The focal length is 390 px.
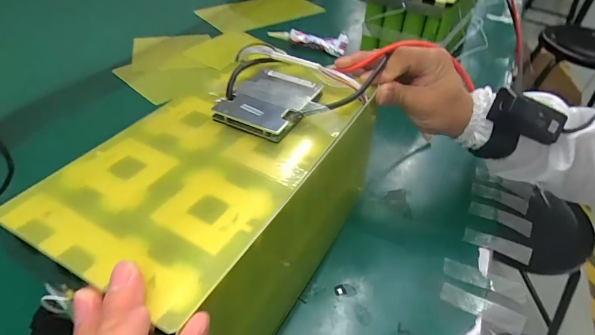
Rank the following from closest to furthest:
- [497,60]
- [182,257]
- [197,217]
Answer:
[182,257], [197,217], [497,60]

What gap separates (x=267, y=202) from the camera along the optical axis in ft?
0.798

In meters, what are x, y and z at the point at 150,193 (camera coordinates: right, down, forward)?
(-0.093, 0.016, 0.244)

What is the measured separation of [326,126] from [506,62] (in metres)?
0.634

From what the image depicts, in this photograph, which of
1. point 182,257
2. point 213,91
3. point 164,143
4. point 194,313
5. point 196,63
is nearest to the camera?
point 194,313

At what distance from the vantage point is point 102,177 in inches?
9.86

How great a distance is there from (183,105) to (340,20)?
81.2 cm

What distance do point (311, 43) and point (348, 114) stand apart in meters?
0.457

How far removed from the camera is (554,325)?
0.963 meters

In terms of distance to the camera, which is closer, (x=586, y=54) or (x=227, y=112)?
(x=227, y=112)

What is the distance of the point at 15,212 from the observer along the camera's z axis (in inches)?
8.76

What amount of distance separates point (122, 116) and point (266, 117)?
0.374 metres

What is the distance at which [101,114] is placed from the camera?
0.574 meters

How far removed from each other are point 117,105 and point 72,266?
0.443m

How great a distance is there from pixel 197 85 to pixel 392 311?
0.481m

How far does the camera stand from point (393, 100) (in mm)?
368

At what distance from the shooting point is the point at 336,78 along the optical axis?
34.1 cm

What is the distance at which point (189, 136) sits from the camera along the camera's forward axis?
29.1 centimetres

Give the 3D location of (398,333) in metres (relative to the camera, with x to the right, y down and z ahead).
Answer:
(0.087, 0.142, 0.331)

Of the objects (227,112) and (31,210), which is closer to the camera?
(31,210)

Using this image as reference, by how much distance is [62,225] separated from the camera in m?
0.218

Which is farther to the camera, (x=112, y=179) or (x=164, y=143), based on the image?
(x=164, y=143)

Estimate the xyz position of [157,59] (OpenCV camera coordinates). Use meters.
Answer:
(-0.244, -0.188, 0.673)
